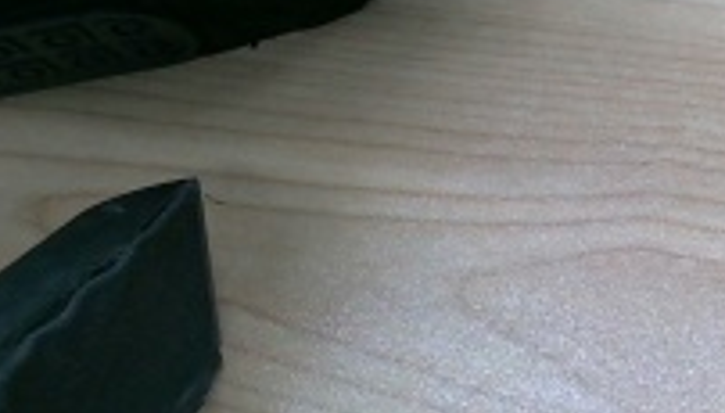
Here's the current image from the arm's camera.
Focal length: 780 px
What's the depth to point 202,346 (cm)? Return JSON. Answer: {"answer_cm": 9.0}
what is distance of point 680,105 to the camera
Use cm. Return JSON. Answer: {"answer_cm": 11.1}
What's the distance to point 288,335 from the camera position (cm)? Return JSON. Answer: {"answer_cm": 11.0}
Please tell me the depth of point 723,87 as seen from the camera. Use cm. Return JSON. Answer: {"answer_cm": 11.1}
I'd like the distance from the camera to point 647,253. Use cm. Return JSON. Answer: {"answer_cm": 10.4}
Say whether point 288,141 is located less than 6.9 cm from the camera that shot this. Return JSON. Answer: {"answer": false}
